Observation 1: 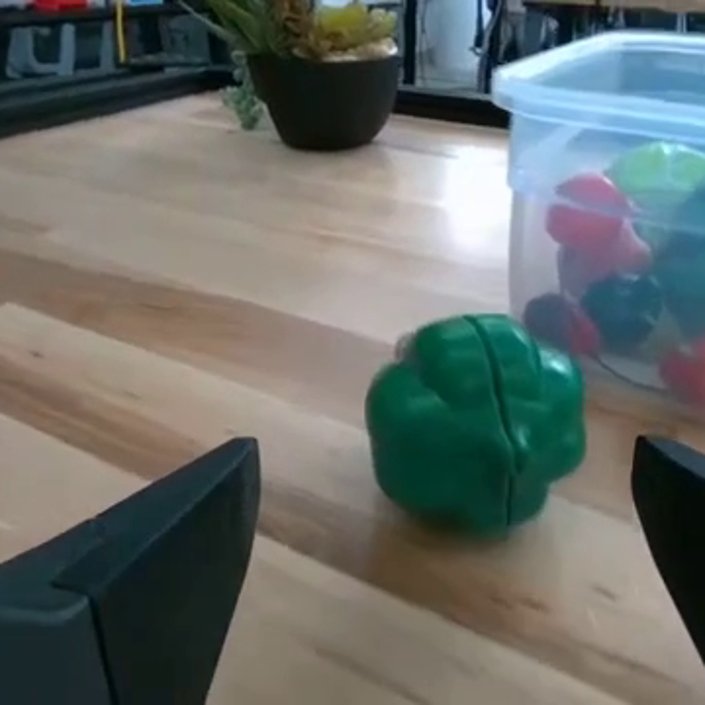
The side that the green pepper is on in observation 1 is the right.
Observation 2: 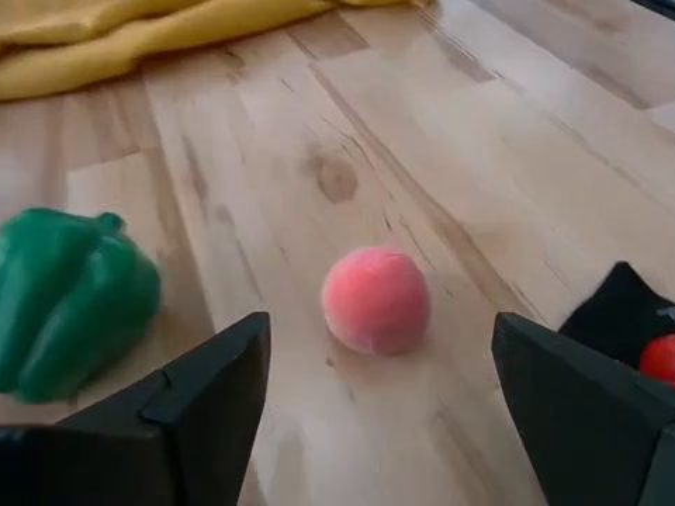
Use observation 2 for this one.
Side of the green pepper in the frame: left.
